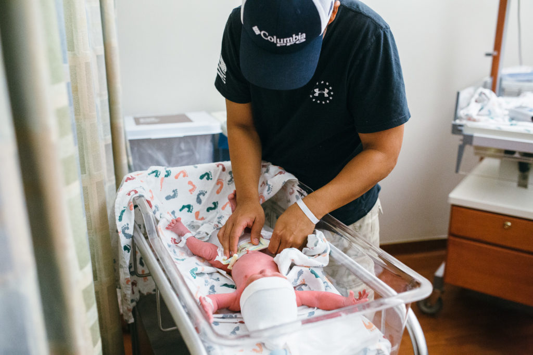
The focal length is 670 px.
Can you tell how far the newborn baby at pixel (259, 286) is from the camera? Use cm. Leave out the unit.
137.9
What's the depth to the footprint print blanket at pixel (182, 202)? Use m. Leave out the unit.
1.815
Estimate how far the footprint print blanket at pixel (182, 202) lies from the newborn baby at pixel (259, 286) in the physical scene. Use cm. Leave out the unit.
50.9
